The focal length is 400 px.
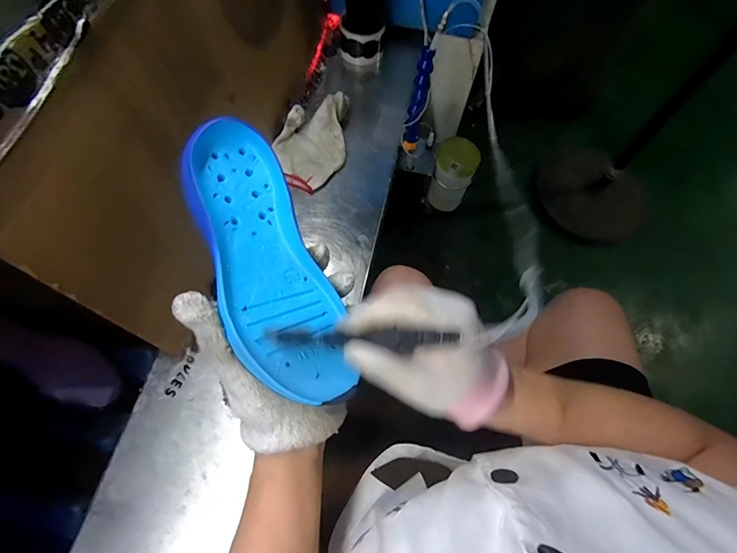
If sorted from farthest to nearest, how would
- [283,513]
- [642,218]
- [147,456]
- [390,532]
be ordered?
[642,218], [147,456], [283,513], [390,532]

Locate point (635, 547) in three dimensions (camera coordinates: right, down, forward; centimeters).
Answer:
(13.7, 14.0, 20.6)

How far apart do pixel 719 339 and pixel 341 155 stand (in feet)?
4.390

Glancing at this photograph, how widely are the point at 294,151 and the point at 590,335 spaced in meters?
0.519

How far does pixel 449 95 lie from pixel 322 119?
0.360 m

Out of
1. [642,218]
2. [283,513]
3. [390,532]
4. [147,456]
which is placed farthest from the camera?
[642,218]

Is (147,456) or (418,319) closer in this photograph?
(418,319)

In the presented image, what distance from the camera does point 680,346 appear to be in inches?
50.21

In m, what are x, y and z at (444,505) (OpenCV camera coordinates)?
(0.048, 0.145, 0.255)

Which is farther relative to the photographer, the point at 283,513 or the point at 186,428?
the point at 186,428

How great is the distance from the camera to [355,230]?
601 mm

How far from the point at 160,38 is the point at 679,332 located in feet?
5.076

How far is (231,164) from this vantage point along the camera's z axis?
32.9 cm

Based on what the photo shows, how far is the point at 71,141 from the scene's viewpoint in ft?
0.981

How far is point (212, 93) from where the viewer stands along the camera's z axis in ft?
1.513

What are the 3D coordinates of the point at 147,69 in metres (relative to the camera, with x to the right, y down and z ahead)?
(-0.199, -0.187, 0.360)

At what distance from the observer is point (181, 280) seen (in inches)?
18.28

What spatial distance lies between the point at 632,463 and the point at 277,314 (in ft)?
0.879

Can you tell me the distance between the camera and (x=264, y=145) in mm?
328

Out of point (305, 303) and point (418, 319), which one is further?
point (305, 303)

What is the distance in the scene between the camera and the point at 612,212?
1422mm

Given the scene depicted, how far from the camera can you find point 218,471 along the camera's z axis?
0.459m

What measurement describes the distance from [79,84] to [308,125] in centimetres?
39.8
